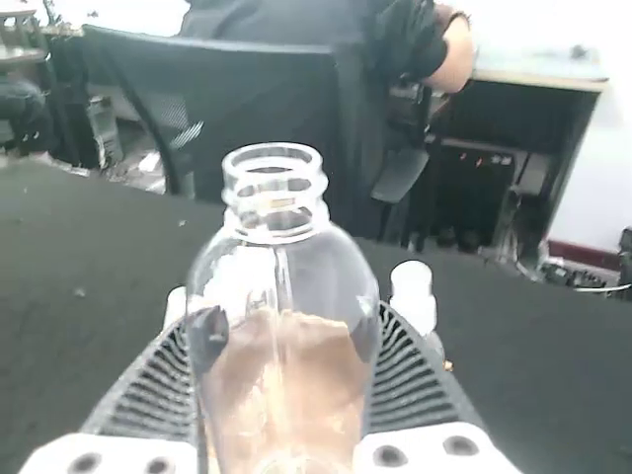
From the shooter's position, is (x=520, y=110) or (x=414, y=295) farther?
(x=520, y=110)

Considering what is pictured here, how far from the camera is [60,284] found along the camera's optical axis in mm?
423

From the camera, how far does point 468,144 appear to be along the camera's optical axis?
4.859 ft

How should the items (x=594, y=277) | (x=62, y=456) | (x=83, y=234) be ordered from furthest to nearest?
(x=594, y=277) → (x=83, y=234) → (x=62, y=456)

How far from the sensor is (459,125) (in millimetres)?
1527

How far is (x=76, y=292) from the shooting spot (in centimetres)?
41.2

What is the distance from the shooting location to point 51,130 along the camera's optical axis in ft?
7.417

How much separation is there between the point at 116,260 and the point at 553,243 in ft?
5.005

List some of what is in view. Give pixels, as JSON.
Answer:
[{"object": "open bottle", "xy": [282, 295]}]

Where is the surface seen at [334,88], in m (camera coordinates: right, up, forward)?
(0.034, 0.205, 0.638)

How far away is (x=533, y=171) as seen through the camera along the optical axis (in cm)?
153.8

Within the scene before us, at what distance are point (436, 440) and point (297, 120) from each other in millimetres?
626

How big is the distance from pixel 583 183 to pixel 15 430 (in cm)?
160.1

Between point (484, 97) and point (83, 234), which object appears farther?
point (484, 97)

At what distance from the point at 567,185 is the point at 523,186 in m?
0.136

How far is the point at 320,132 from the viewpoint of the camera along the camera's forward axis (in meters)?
0.680

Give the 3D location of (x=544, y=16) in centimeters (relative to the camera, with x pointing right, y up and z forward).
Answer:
(71.2, 65.7, 136.4)

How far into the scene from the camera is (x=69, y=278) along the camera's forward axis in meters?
0.430
